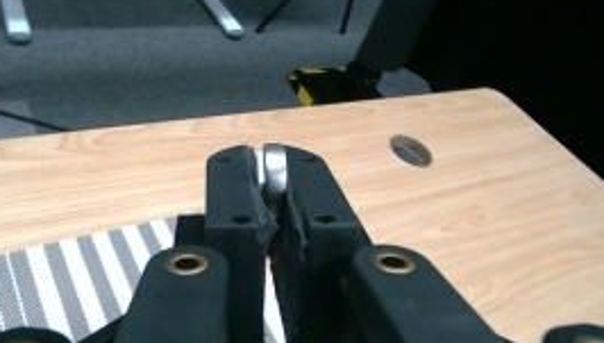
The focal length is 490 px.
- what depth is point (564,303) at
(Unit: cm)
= 46.5
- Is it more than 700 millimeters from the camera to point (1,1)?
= yes
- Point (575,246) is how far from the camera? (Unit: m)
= 0.535
